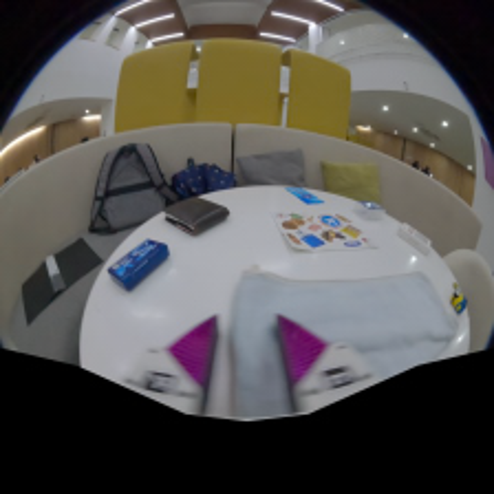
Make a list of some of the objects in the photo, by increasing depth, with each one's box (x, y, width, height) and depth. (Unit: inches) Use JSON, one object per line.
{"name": "light blue towel", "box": [232, 271, 225, 146], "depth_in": 6.9}
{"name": "blue box", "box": [108, 240, 62, 51], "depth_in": 9.9}
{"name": "dark brown wallet", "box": [165, 198, 64, 38], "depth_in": 14.2}
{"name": "sticker sheet", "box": [273, 214, 102, 37], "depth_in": 15.0}
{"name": "blue box", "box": [287, 187, 37, 18], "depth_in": 23.0}
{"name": "gray backpack", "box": [88, 143, 91, 91], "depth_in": 31.6}
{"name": "yellow green pillow", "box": [322, 161, 60, 42], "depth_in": 39.4}
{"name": "gray pillow", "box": [236, 150, 68, 37], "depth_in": 40.3}

